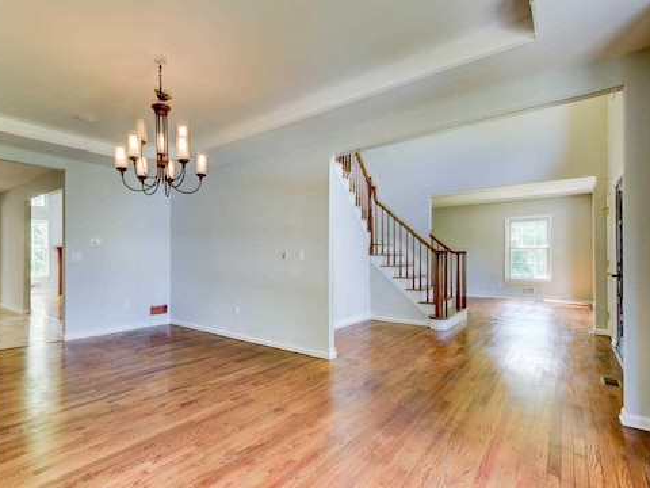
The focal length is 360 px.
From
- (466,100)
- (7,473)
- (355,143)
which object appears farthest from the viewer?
(355,143)

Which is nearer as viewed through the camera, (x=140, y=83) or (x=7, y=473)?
(x=7, y=473)

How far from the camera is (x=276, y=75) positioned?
2937 millimetres

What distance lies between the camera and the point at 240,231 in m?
4.85

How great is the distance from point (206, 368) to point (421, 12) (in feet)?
11.4

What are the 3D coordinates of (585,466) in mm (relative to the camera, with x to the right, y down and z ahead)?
(1411, 1225, 2171)

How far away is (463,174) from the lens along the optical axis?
713cm

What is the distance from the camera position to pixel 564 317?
6923mm

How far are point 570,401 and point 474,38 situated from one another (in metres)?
2.82

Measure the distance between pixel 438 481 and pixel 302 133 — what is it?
320cm

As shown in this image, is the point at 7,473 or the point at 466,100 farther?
the point at 466,100

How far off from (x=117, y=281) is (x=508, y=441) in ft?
16.5

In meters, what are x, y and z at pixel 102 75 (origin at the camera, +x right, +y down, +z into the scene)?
(-1.80, -1.36, 2.72)

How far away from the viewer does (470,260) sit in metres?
10.2

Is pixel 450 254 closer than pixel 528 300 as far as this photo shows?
Yes

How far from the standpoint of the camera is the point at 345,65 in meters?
2.85

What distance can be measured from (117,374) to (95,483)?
1774 mm

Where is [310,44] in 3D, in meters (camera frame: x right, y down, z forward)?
(-0.11, -1.39, 2.52)

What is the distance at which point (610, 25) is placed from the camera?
7.40ft

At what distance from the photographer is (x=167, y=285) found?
5.68 m

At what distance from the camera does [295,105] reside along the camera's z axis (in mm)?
3493

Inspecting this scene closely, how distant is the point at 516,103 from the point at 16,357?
17.9 feet

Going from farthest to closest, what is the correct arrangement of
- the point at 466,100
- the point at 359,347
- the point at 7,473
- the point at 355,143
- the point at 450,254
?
the point at 450,254, the point at 359,347, the point at 355,143, the point at 466,100, the point at 7,473
